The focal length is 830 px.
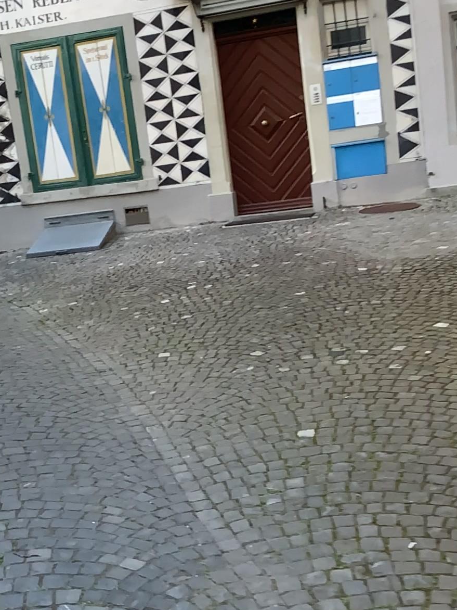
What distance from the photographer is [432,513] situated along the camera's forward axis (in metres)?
2.78

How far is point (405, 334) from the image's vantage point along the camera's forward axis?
462cm

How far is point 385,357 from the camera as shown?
433 centimetres

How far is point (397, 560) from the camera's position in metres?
2.54

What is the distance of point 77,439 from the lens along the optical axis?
3.80 m

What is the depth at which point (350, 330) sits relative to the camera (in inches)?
191

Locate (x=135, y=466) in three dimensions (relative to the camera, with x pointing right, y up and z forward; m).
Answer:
(-0.39, -0.68, 3.45)

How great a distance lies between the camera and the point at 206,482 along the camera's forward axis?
3256mm

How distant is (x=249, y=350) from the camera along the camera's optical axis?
4.84 m

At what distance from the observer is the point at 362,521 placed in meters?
2.80
